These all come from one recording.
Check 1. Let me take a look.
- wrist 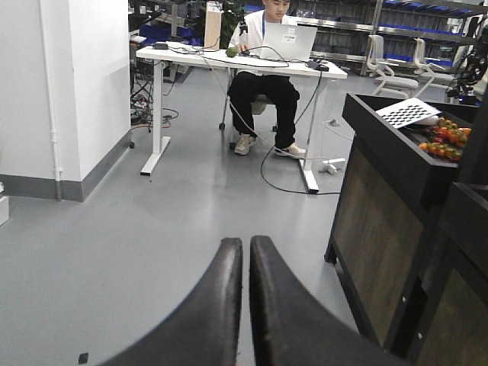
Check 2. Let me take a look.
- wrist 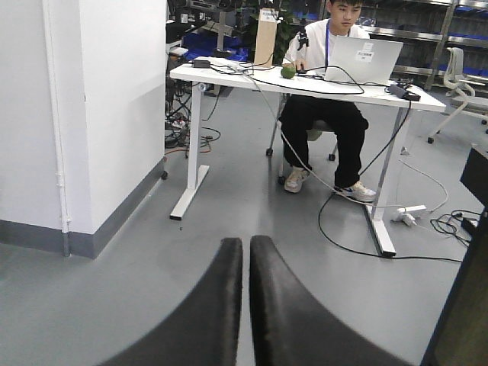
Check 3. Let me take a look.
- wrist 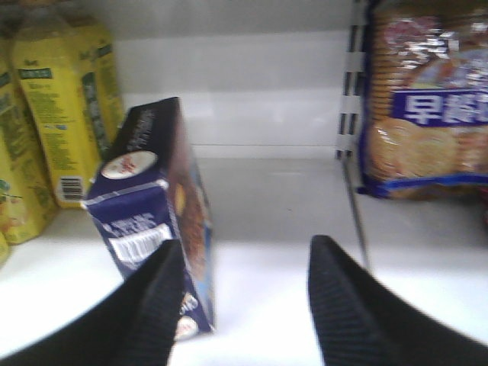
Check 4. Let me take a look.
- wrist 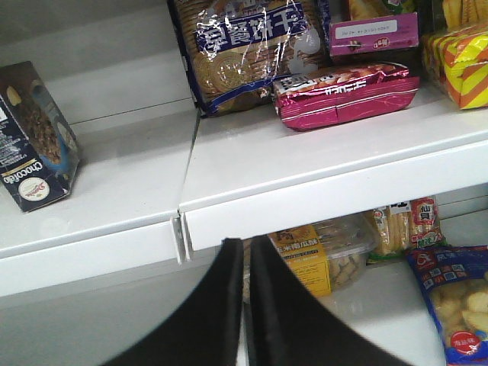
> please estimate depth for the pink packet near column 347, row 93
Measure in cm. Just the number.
34
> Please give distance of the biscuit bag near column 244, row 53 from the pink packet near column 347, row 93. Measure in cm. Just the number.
18
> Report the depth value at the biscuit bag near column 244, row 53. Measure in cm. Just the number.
47
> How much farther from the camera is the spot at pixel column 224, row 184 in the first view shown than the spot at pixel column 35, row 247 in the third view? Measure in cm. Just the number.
198
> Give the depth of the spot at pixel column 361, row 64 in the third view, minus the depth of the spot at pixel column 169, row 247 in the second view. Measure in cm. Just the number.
-129
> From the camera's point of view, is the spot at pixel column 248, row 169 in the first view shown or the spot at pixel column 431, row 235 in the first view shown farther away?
spot at pixel column 248, row 169 in the first view shown
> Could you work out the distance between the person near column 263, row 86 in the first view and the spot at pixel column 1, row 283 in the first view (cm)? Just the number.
190
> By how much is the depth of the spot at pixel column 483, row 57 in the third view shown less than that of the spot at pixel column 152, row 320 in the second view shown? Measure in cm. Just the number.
99
